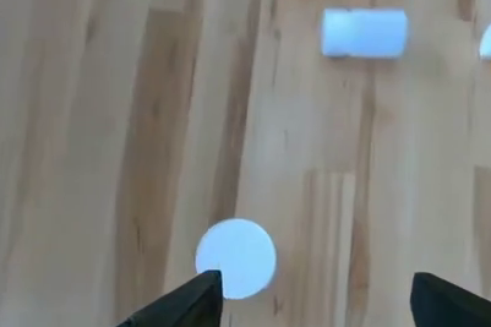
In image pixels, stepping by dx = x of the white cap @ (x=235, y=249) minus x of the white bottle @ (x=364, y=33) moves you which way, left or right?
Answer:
left
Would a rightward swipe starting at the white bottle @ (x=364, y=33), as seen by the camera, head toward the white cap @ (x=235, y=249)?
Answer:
no
